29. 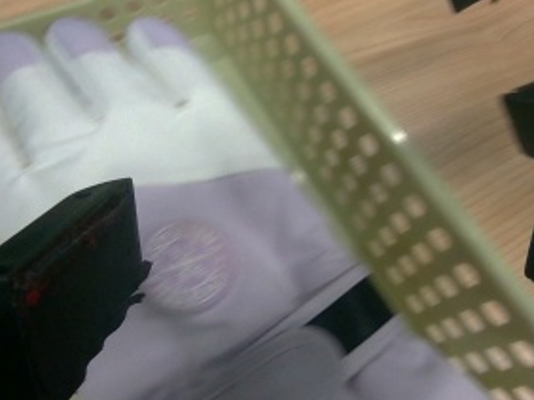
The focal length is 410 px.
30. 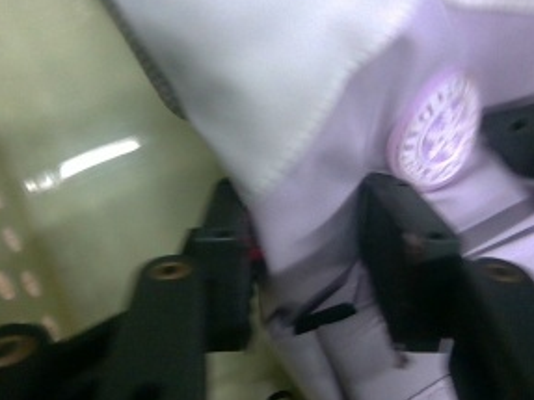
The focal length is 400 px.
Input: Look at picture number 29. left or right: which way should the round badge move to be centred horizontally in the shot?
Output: Right.
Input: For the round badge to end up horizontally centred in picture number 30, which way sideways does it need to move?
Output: Left.
